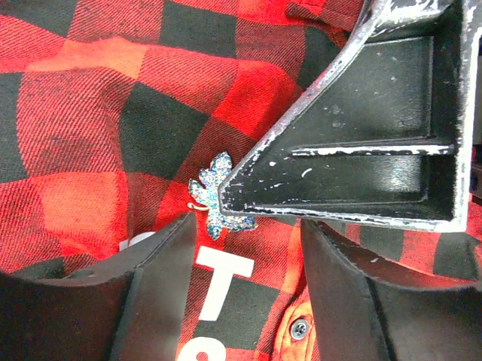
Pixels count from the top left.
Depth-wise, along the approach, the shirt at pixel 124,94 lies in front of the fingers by 1.6 centimetres.
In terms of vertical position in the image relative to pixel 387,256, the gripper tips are further up.
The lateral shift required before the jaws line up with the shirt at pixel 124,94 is 4.7 centimetres to the left.
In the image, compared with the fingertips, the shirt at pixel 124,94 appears higher.
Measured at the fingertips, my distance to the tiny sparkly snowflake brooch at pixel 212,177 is 2.8 centimetres.
